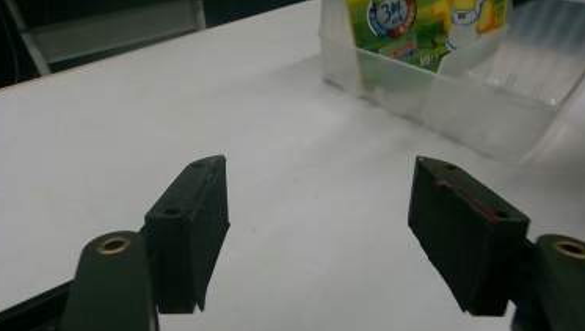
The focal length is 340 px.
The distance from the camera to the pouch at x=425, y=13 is 29.8 cm.
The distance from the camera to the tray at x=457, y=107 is 27.0 cm.
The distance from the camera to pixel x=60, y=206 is 23.5 cm.
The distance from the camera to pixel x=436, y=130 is 29.8 cm.
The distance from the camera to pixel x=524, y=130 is 24.3 cm.
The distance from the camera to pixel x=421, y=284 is 19.1 cm.
